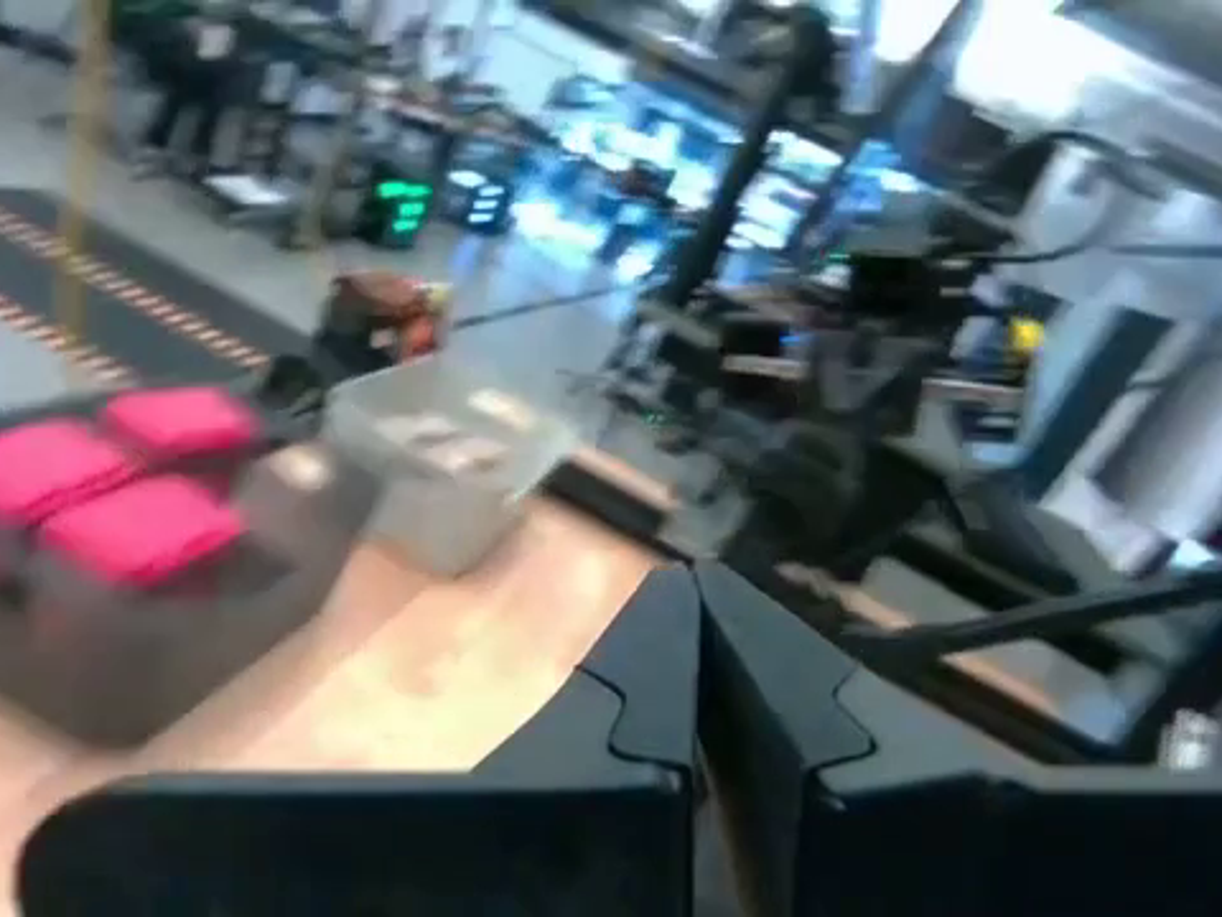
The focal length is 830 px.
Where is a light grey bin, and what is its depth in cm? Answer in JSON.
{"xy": [451, 510], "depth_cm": 53.3}
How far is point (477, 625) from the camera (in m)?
0.522
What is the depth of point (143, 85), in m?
4.024
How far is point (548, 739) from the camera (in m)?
0.061
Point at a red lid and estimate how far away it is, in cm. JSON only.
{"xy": [156, 526], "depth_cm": 32.4}
